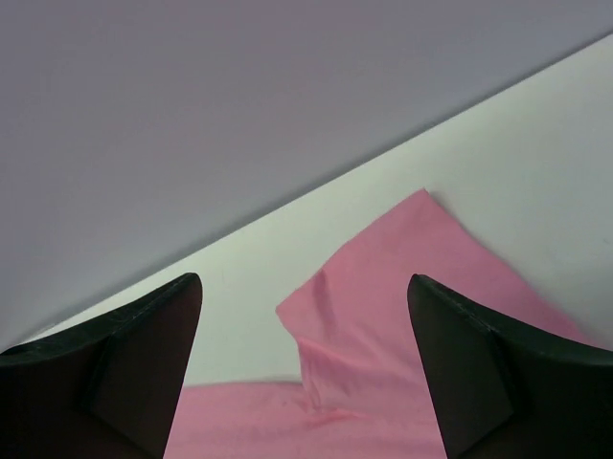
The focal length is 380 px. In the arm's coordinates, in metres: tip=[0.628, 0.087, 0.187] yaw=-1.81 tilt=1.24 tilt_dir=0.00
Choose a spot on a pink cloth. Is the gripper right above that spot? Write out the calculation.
Pink cloth: at (360, 404)
Spot straight below the gripper: (428, 308)
Gap right in the picture ≈ -0.059 m
Gap up in the picture ≈ -0.072 m
Picture right, in the arm's axes = (cos(yaw), sin(yaw)) = (cos(-1.81), sin(-1.81)) = (-0.237, -0.972)
Picture up, in the arm's axes = (-sin(yaw), cos(yaw)) = (0.972, -0.237)
Move = gap right × picture right + gap up × picture up = -0.059 × (-0.237, -0.972) + (-0.072) × (0.972, -0.237) = (-0.056, 0.074) m
New position = tip + move = (0.628, 0.087) + (-0.056, 0.074) = (0.572, 0.161) m
Length of the move = √((-0.056)² + 0.074²) = 0.093 m
Lined up (within 0.02 m)? 0.093 ≥ 0.02, so no
